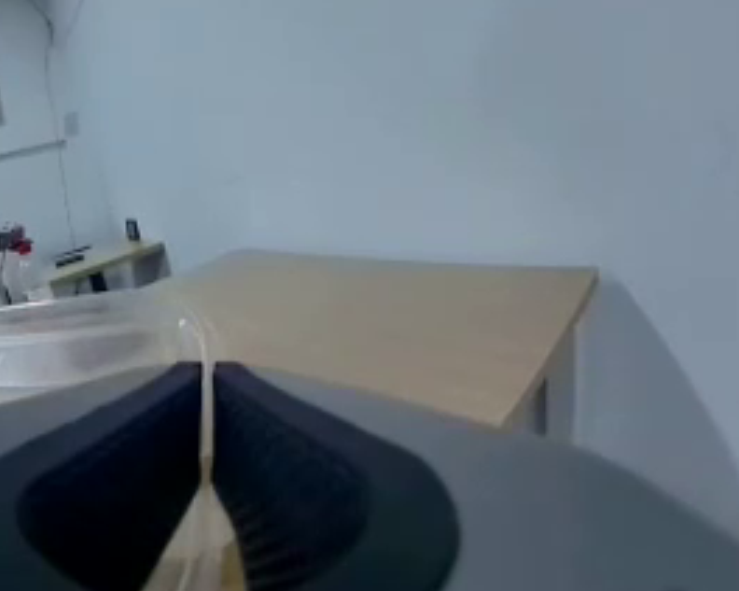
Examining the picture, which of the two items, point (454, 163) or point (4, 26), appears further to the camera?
point (4, 26)

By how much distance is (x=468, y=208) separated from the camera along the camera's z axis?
32.63 inches

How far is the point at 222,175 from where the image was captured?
1.292 meters

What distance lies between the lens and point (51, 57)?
1988 millimetres

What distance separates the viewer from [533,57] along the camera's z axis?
2.050ft

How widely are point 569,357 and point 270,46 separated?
3.071ft

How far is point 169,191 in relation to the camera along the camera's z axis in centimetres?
160.8

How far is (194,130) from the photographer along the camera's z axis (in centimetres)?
129.2

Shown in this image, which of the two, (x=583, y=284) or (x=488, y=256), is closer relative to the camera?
(x=583, y=284)

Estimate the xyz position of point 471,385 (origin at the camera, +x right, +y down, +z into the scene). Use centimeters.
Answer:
(11.6, 10.2, 52.6)

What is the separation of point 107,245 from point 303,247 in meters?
1.558

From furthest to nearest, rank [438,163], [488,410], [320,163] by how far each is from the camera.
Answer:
[320,163] > [438,163] > [488,410]

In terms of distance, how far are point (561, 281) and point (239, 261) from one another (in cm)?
84.4

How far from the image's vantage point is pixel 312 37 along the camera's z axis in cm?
83.6

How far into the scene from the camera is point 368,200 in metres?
0.970

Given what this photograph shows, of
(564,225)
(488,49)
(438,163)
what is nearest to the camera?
(488,49)

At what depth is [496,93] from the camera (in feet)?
2.259

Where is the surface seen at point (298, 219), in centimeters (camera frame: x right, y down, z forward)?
(-18.8, -20.1, 115.0)

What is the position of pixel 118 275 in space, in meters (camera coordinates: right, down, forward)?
(-1.491, -0.045, 2.310)

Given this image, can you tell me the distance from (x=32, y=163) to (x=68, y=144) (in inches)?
11.71

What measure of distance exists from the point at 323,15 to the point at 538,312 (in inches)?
27.87

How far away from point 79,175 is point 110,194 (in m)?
0.435

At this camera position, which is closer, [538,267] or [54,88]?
[538,267]
